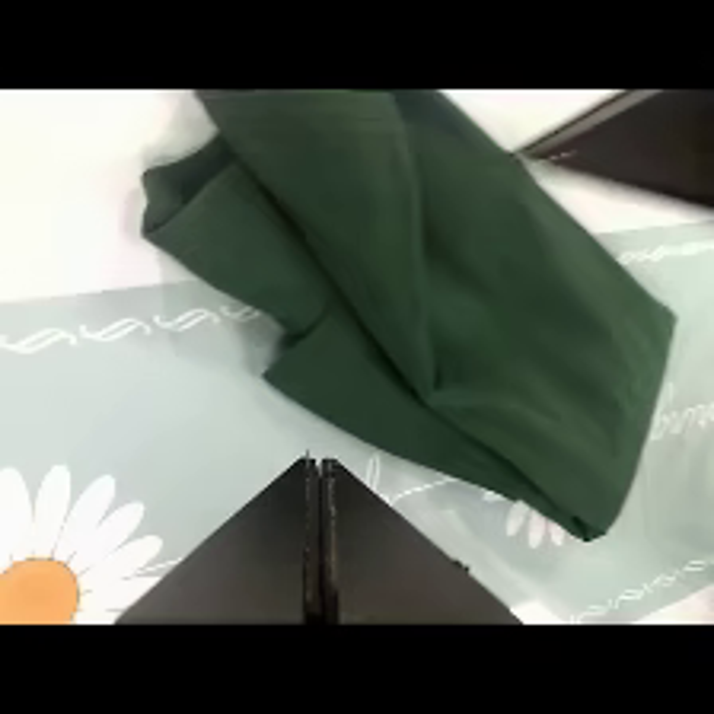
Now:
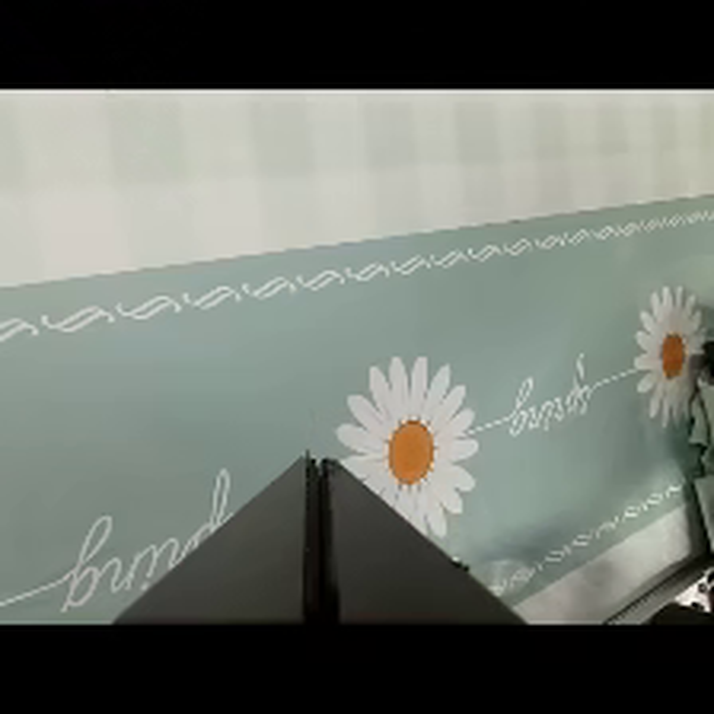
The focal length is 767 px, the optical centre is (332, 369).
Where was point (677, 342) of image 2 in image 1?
out of view
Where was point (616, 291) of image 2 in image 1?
out of view
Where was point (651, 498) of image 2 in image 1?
out of view
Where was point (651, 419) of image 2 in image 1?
out of view
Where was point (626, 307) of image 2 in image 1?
out of view
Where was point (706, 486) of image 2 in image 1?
out of view
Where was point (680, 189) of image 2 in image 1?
out of view
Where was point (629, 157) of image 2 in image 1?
out of view
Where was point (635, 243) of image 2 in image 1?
out of view
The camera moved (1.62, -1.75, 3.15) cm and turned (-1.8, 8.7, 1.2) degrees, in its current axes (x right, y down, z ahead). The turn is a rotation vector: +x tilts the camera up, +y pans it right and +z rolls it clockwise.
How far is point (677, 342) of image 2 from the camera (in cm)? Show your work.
Match in image 1: out of view, so can't triangulate
Depth ≈ 64.2 cm
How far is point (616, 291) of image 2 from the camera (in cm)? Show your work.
Match in image 1: out of view, so can't triangulate
Depth ≈ 58.8 cm
